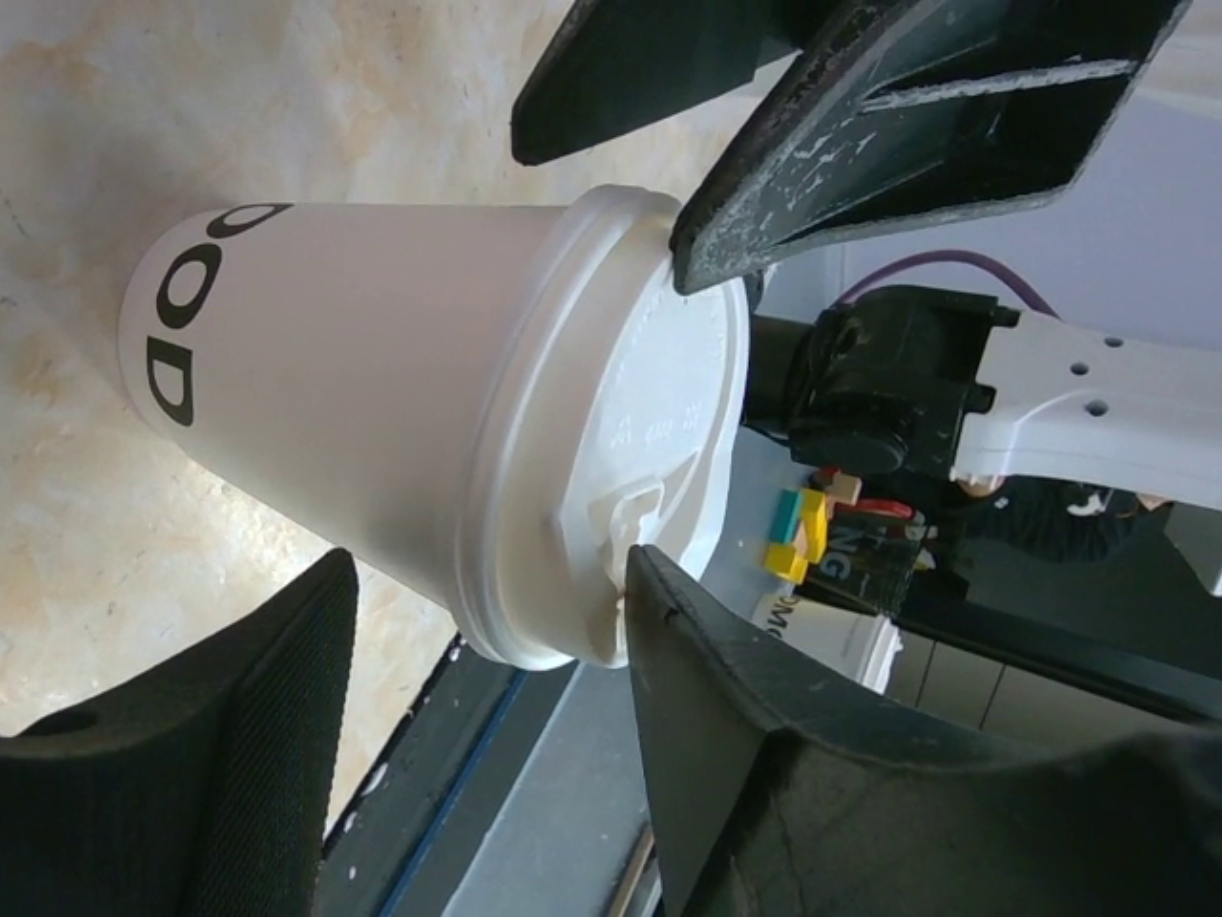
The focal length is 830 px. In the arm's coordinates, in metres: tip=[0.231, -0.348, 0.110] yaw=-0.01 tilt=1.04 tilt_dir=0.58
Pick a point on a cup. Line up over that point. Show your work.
Cup: at (375, 411)
Where the gripper would land: (161, 452)
Offset right in the picture ~ -0.015 m (measured parallel to the ground, though from here the point appears right of the landing spot)
Offset up in the picture ~ 0.030 m
Picture right, in the arm's axes = (cos(yaw), sin(yaw)) = (cos(-0.01), sin(-0.01)) = (1.000, -0.010)
Picture up, in the arm's axes = (-sin(yaw), cos(yaw)) = (0.010, 1.000)
Move = offset right * picture right + offset up * picture up = -0.015 * (1.000, -0.010) + 0.030 * (0.010, 1.000) = (-0.015, 0.030) m
Target = tip + move = (0.231, -0.348) + (-0.015, 0.030) = (0.216, -0.318) m
Length of the move = sqrt((-0.015)**2 + 0.030**2) = 0.034 m
Lined up to begin with (within 0.02 m)? 0.034 >= 0.02, so no
